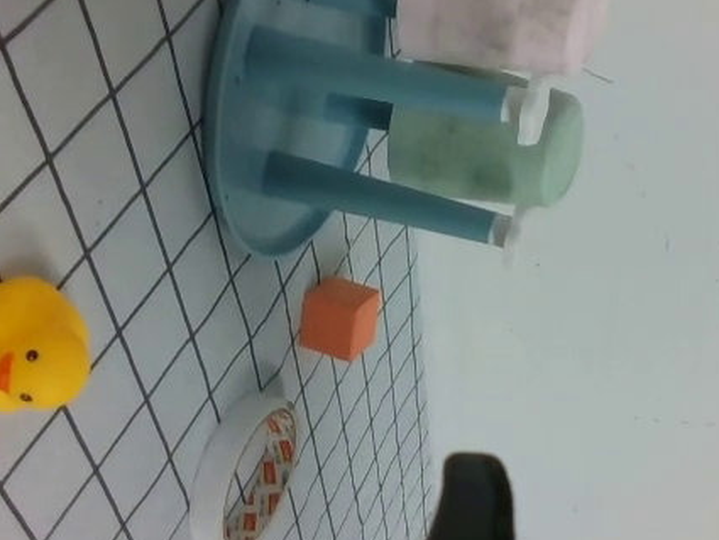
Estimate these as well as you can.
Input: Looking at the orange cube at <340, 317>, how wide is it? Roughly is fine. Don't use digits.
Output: Five centimetres.
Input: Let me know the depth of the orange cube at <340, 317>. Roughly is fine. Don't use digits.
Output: Sixty-two centimetres.
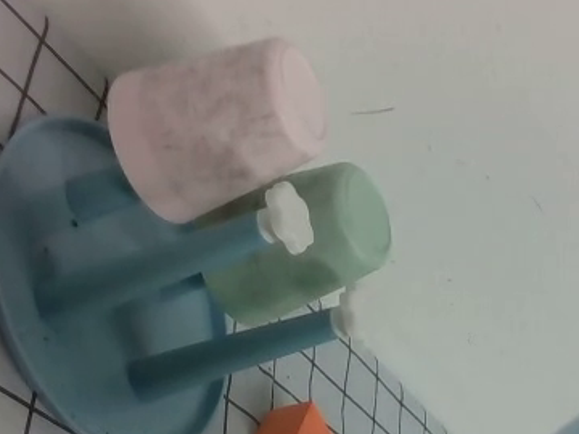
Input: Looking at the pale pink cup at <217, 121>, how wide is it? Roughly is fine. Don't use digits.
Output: Seven centimetres.
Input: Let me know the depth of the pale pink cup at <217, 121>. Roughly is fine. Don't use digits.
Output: Forty-six centimetres.
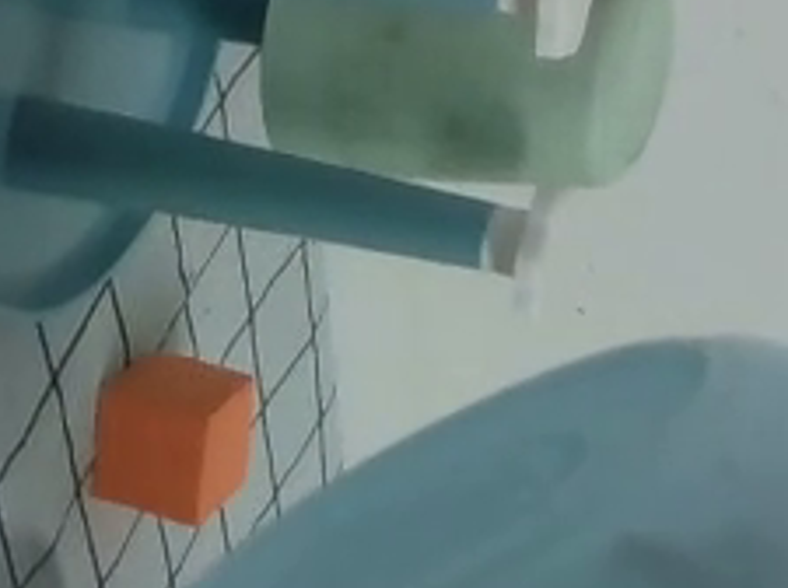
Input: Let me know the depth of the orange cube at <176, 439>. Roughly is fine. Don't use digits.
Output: Sixty-two centimetres.
